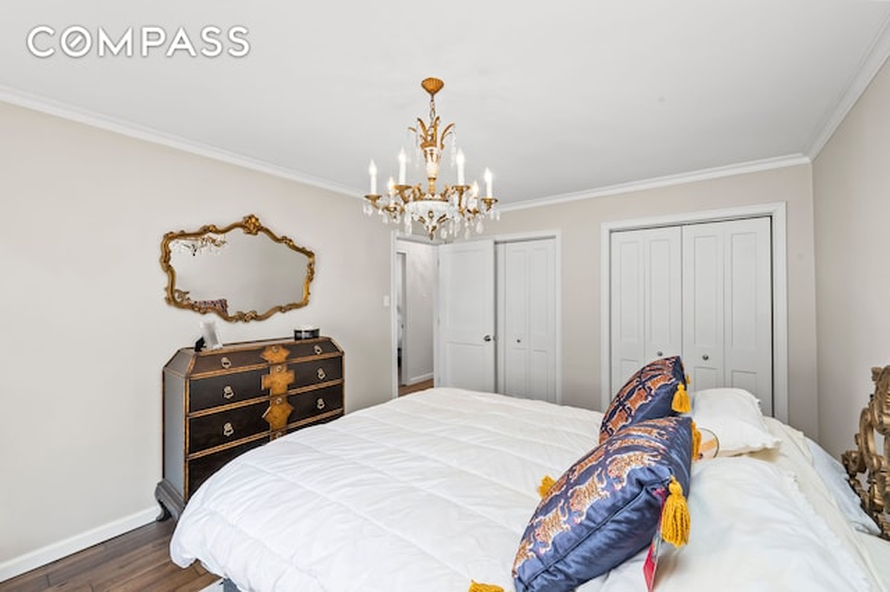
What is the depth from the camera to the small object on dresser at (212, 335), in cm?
267.8
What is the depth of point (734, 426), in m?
1.584
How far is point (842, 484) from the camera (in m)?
1.434
